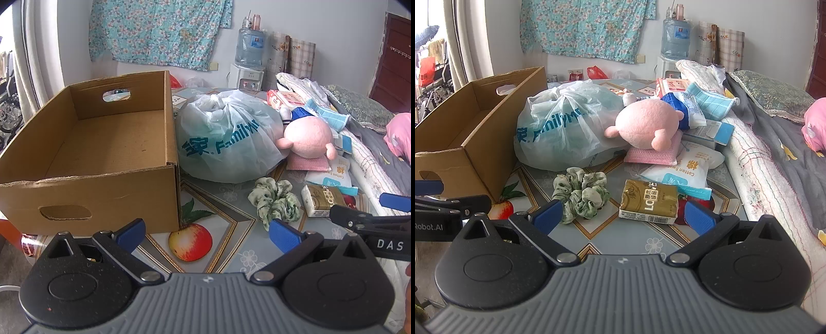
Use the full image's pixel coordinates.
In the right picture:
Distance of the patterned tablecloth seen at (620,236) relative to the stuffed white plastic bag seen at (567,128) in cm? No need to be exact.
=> Roughly 17cm.
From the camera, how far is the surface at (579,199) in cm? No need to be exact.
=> Roughly 23cm.
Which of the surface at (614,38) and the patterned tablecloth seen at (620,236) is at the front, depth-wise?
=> The patterned tablecloth seen at (620,236).
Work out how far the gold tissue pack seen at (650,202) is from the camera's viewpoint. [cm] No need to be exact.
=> Roughly 23cm.
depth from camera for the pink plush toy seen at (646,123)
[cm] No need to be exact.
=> Roughly 25cm.
